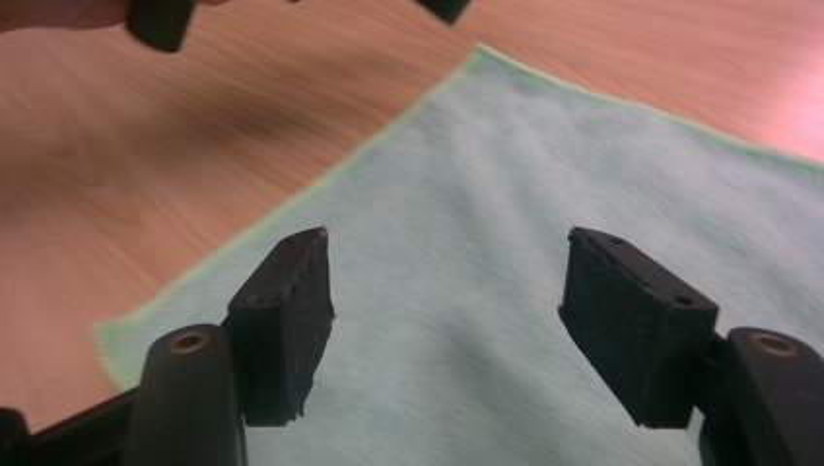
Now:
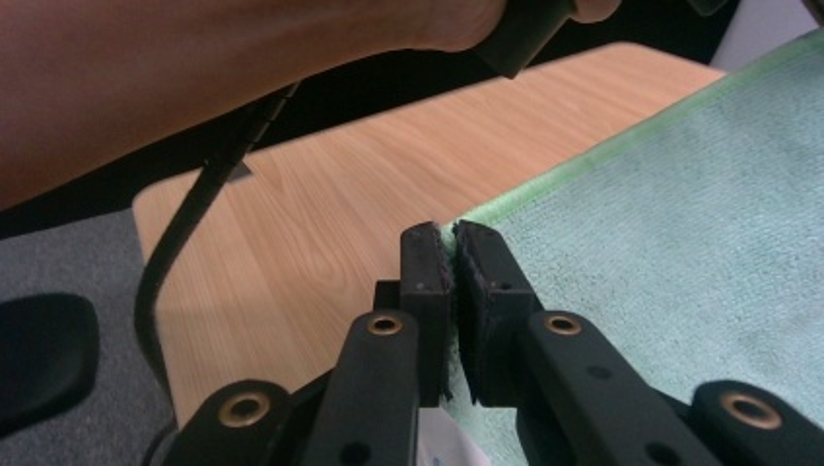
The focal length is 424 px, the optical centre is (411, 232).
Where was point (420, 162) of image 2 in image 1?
hidden
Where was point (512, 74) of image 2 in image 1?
moved
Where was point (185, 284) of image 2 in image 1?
out of view
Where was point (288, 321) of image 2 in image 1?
out of view
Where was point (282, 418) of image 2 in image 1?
on the gripper
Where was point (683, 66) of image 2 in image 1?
out of view
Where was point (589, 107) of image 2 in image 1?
out of view
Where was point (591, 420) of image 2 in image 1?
on the gripper
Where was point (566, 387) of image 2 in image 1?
on the gripper
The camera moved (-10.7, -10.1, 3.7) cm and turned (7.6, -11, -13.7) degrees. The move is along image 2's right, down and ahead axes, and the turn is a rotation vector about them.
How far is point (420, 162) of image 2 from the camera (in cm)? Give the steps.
In image 1: hidden, so can't triangulate
Depth: about 35.0 cm
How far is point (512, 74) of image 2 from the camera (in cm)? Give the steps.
In image 1: it moved, so can't triangulate
Depth: about 15.9 cm
